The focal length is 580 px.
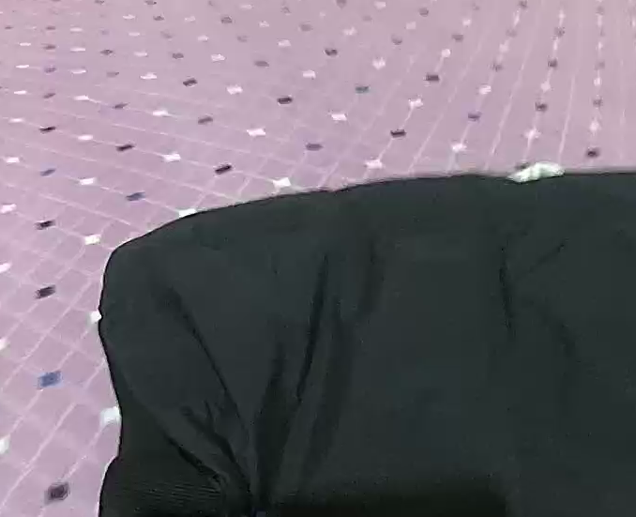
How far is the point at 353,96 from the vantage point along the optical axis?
0.306 m

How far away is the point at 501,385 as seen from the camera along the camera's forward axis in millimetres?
162

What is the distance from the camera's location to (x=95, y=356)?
19.1 centimetres

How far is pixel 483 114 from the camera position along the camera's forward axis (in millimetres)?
294

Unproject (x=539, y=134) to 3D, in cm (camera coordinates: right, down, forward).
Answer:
(11.4, -6.8, 28.3)

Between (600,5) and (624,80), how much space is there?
0.557 feet

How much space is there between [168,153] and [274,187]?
0.062 m

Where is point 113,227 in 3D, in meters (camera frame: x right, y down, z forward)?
(-0.086, -0.015, 0.239)

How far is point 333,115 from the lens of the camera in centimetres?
29.2

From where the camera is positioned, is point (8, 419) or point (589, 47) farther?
point (589, 47)

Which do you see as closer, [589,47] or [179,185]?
[179,185]

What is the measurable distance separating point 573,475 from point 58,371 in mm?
171

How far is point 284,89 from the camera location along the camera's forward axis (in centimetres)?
31.2

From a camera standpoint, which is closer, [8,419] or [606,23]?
[8,419]

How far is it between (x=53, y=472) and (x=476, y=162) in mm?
218

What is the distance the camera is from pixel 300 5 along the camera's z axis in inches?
16.11

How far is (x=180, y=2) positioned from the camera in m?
0.431

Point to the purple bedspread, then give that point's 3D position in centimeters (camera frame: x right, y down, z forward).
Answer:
(250, 50), at (-3.9, -13.4, 35.2)

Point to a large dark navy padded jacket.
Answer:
[578,387]
